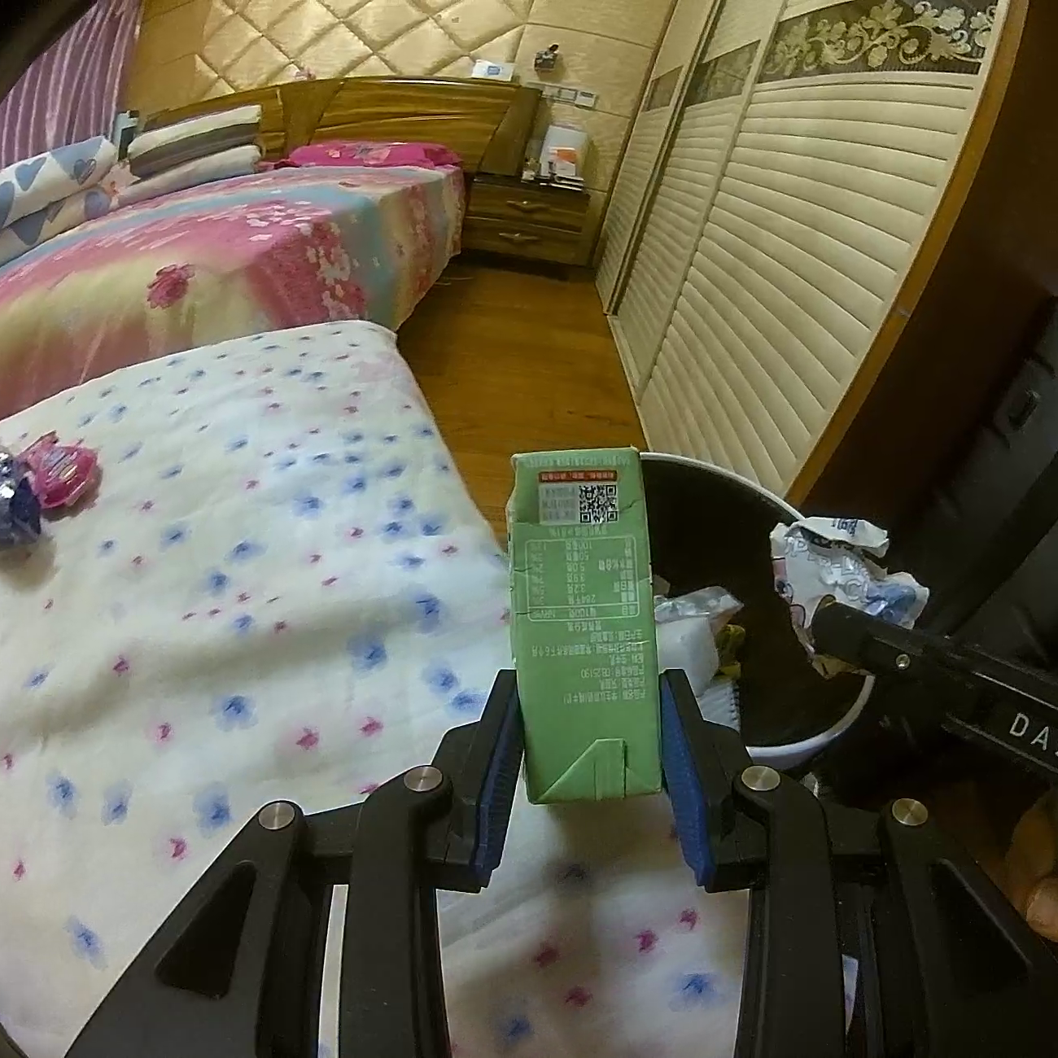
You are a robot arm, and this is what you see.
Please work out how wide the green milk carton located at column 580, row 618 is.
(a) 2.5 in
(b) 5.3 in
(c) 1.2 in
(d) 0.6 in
(c) 1.2 in
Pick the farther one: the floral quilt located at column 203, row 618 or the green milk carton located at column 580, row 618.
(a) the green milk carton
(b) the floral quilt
(b) the floral quilt
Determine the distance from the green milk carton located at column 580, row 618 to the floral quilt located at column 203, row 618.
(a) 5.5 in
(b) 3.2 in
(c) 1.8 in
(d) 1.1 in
(a) 5.5 in
